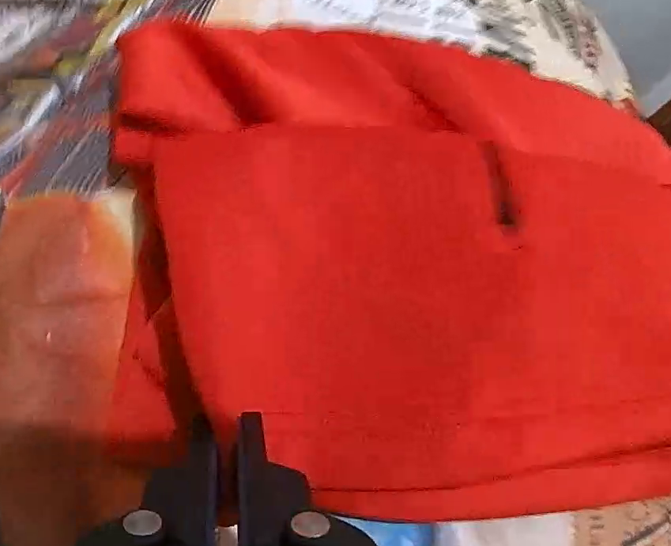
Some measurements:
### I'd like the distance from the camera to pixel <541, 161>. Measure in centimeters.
17.3cm

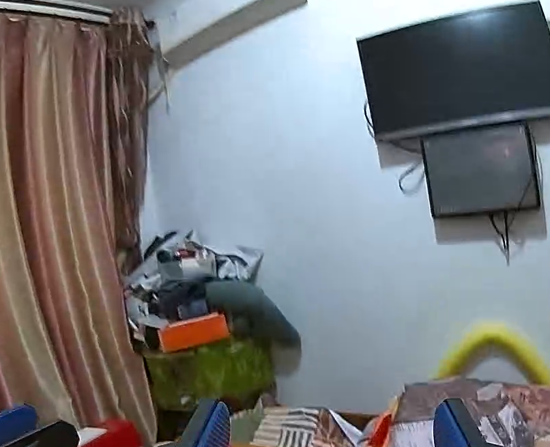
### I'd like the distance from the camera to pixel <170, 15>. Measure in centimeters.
205.8cm

